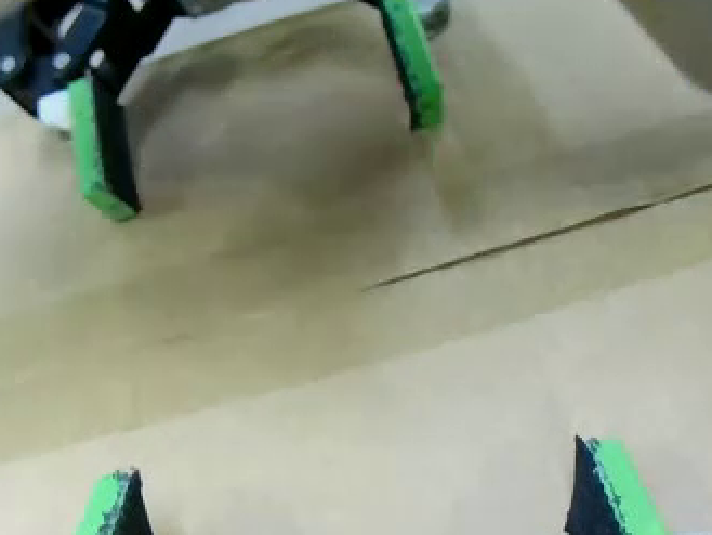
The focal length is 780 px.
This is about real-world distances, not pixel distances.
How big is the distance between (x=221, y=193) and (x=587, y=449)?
5.25 inches

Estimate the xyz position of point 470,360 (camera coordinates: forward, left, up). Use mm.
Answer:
(176, -26, -21)

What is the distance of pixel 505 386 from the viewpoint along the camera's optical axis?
17.1 centimetres

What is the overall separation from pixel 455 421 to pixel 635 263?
0.204 feet

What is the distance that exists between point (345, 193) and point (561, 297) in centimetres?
6.7

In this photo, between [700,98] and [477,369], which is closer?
[477,369]

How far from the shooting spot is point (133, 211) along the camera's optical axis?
0.222m

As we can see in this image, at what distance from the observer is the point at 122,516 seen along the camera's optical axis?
12.5 cm

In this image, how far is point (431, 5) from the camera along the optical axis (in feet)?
0.700

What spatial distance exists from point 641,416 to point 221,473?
0.092 m

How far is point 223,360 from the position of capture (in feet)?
0.615

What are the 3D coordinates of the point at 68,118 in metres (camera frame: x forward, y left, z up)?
(0.220, 0.085, 0.045)

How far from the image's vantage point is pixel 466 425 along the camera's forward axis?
0.162 metres

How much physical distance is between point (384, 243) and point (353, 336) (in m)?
0.029

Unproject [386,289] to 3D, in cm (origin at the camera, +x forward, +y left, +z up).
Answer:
(19.3, -0.7, -0.5)

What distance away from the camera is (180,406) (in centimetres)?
17.8

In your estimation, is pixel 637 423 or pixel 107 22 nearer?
pixel 637 423

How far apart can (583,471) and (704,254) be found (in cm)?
7.8

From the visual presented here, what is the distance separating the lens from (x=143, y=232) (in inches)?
8.70

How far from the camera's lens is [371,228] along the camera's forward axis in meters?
0.207

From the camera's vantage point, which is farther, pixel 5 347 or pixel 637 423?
pixel 5 347
